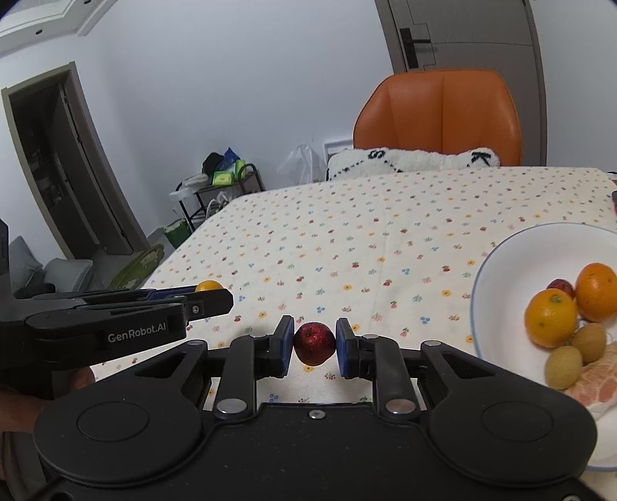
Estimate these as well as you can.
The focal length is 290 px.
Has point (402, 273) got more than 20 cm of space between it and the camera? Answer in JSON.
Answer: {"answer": true}
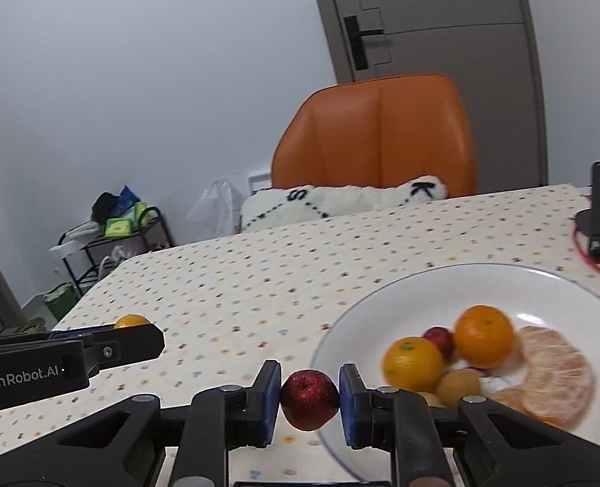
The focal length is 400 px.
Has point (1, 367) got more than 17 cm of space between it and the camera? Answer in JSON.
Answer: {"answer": false}
